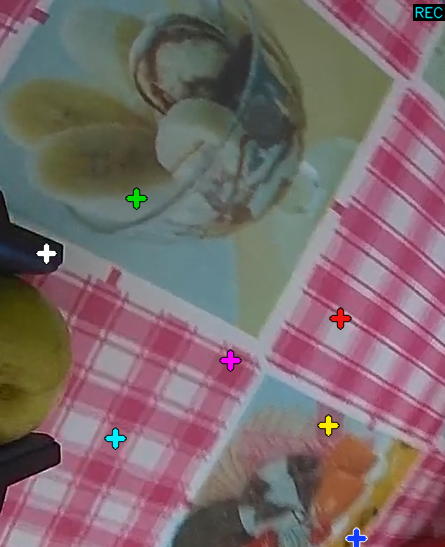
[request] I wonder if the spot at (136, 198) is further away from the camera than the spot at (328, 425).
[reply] No
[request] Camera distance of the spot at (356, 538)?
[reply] Roughly 9.1 inches from the viewpoint.
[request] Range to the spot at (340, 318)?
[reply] Roughly 7.4 inches from the viewpoint.
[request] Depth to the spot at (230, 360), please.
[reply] Close to 6.9 inches.
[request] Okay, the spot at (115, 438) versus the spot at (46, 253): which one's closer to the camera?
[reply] The spot at (46, 253) is in front.
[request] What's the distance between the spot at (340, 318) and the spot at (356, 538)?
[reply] It comes to 4.9 inches.
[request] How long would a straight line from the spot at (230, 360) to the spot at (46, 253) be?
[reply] 3.4 inches or so.
